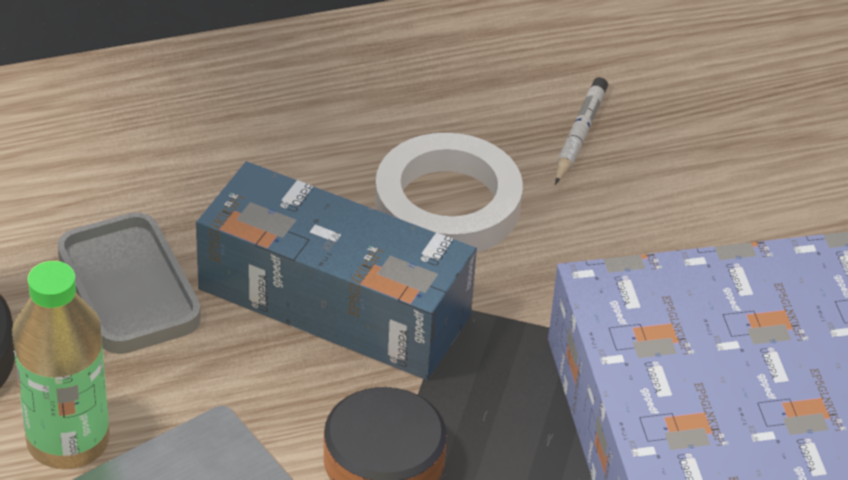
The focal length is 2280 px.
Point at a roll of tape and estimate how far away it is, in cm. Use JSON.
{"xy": [459, 160], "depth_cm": 180.2}
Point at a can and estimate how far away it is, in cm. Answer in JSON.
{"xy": [384, 437], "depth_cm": 156.7}
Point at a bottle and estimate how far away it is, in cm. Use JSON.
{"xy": [60, 371], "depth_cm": 151.0}
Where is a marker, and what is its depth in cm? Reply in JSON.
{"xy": [581, 127], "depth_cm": 183.7}
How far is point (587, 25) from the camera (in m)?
1.949
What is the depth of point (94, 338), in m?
1.515
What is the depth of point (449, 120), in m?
1.855
